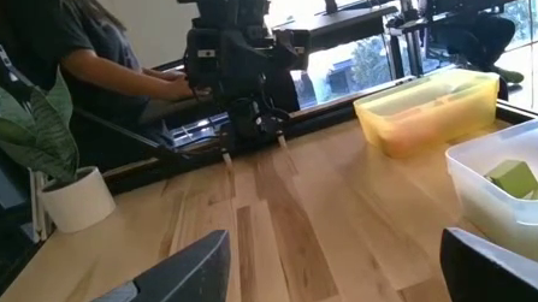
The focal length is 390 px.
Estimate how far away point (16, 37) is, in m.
0.799
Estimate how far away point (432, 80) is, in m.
0.655
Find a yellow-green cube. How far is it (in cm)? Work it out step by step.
Pixel: (509, 176)
Endpoints: (499, 163), (529, 193)
Apparent size = √((529 - 499)² + (193 - 163)²) = 42 px
Actual size ≈ 3.8 cm
Depth = focal length × actual size / apparent size = 390 × 3.8 / 42 = 35.3 cm
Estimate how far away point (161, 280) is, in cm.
7.3
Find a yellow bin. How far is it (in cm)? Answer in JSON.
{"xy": [427, 111], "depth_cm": 53.9}
